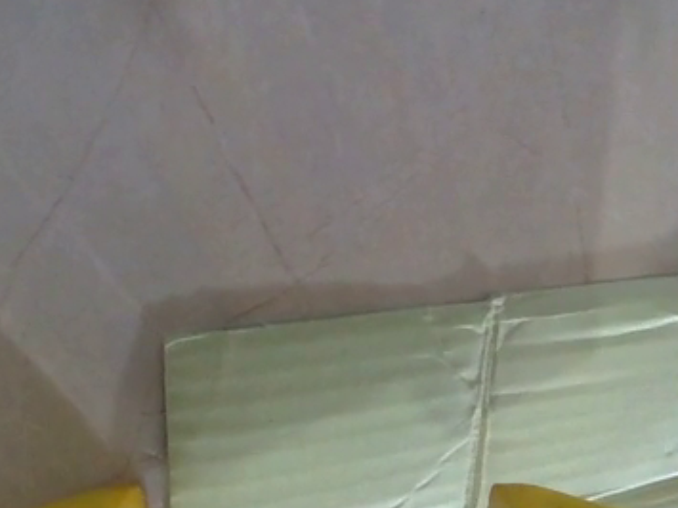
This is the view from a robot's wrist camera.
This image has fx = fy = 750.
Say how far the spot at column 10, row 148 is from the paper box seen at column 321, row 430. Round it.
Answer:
The spot at column 10, row 148 and the paper box seen at column 321, row 430 are 2 in apart.
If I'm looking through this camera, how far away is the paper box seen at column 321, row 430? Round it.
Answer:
Along the camera's viewing axis, the paper box seen at column 321, row 430 is 4 in out.
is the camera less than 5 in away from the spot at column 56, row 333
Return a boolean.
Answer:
true
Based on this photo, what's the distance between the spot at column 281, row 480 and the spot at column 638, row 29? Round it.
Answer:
Between the spot at column 281, row 480 and the spot at column 638, row 29, the distance is 3 in.
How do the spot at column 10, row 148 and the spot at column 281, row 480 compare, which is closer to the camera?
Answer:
Out of the spot at column 10, row 148 and the spot at column 281, row 480, closest to the camera is the spot at column 10, row 148.
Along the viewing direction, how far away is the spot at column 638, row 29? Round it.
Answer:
Relative to the camera, the spot at column 638, row 29 sits at a depth of 4 in.
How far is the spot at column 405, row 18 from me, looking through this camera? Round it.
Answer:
The spot at column 405, row 18 sits 3 in from the camera.
